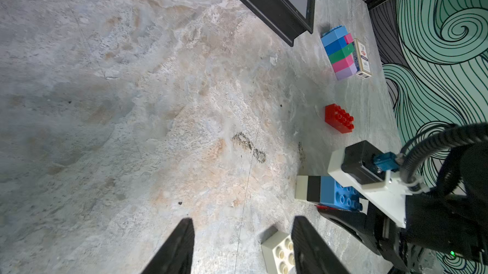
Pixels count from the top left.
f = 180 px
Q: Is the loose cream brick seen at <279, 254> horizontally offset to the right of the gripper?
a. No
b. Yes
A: b. Yes
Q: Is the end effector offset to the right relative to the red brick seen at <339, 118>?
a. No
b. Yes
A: a. No
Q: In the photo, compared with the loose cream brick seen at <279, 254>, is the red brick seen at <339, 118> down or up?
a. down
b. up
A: b. up
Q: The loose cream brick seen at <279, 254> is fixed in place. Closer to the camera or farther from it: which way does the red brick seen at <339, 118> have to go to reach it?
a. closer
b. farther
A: a. closer
